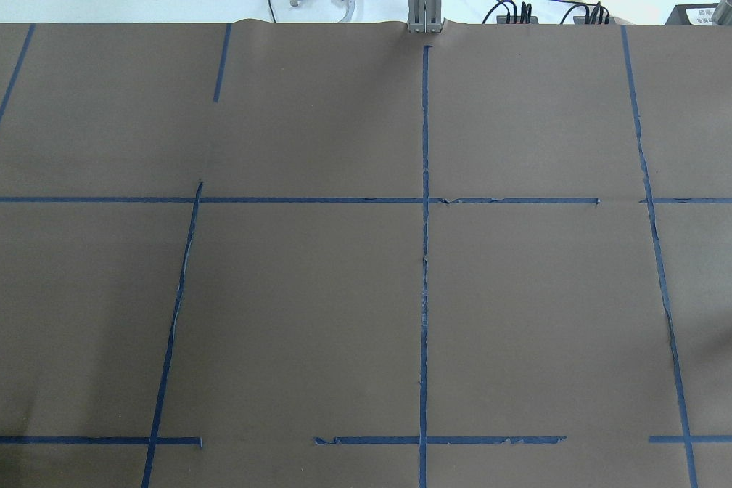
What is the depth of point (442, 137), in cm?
94.4
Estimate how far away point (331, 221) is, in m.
0.886
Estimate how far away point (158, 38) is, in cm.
102.5
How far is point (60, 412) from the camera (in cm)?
76.4
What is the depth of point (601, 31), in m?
1.034
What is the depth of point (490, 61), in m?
1.008
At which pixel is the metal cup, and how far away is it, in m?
(728, 12), 1.074 m
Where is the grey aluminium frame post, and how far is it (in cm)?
(424, 16), 99.4 cm
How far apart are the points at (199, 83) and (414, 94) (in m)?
0.416
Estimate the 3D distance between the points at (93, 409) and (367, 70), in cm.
74.3
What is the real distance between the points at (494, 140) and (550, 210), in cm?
17.1
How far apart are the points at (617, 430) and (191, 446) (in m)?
0.636
